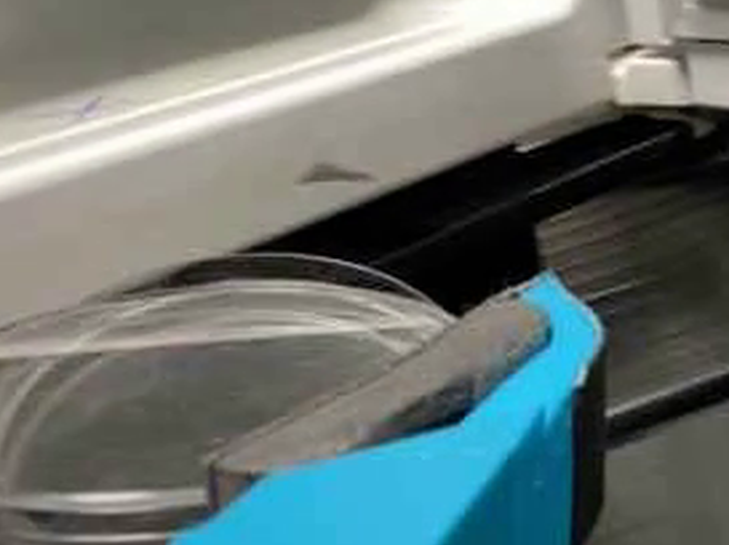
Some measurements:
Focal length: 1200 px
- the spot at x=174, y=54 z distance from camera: 17 inches
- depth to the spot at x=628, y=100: 14 inches
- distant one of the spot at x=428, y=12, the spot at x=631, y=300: The spot at x=428, y=12
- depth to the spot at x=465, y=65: 13 inches
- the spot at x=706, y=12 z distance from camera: 13 inches
